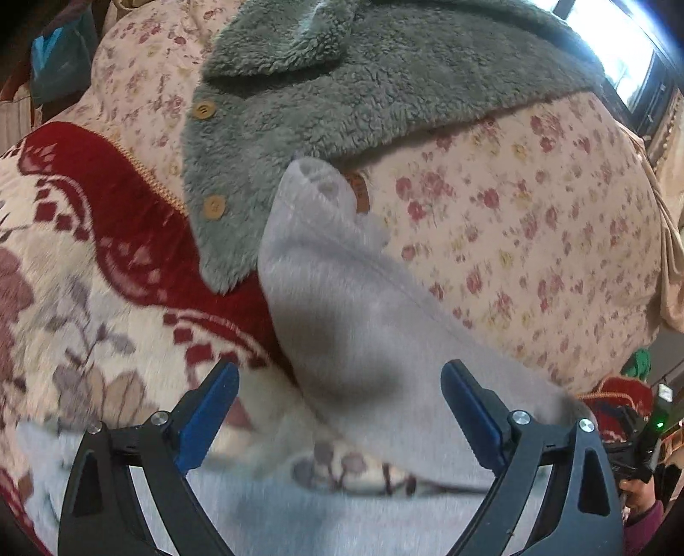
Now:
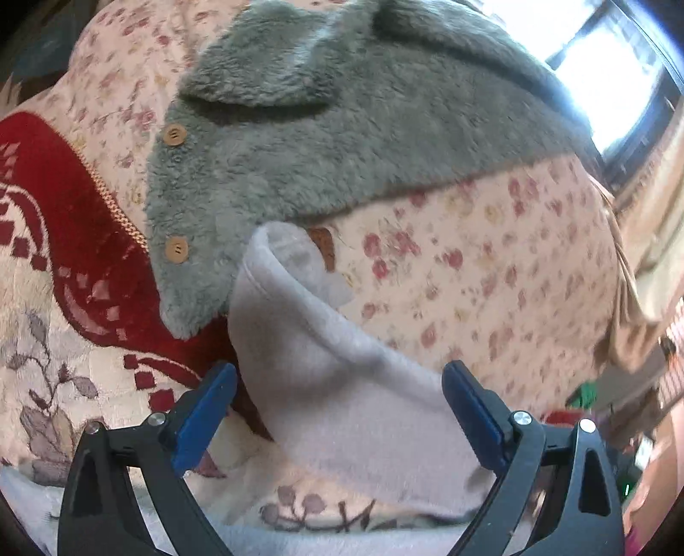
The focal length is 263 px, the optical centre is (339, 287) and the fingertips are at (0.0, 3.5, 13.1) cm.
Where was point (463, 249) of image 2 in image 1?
[497, 188]
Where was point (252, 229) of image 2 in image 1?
[283, 170]
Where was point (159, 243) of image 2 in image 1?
[197, 204]
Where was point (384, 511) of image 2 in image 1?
[431, 477]
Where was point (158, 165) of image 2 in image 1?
[192, 137]
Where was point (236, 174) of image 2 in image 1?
[264, 131]
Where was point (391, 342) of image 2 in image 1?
[436, 287]
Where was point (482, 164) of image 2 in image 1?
[497, 99]
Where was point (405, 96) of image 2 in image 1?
[410, 47]
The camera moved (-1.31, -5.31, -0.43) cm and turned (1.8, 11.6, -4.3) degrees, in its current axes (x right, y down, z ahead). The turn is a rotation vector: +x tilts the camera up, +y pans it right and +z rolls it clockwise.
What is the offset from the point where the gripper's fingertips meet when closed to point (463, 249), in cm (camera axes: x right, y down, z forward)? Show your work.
In image 1: (497, 188)
Lens distortion: too large to triangulate
Estimated depth ≈ 31.4 cm
Right of the camera ≈ 16.1 cm
Down from the camera ≈ -5.0 cm
Offset = (right, down, depth) - fingertips = (16.1, -5.0, 31.4) - (0.0, 3.5, 13.1) = (16.1, -8.5, 18.3) cm
If I closed now, would that point be between the fingertips? no
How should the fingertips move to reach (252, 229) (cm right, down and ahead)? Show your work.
In image 1: (283, 170)
Lens distortion: too large to triangulate
Estimated depth ≈ 21.9 cm
Right of the camera ≈ -7.7 cm
Down from the camera ≈ -5.1 cm
Offset = (right, down, depth) - fingertips = (-7.7, -5.1, 21.9) - (0.0, 3.5, 13.1) = (-7.7, -8.6, 8.8) cm
If I closed now, would that point be between the fingertips? no
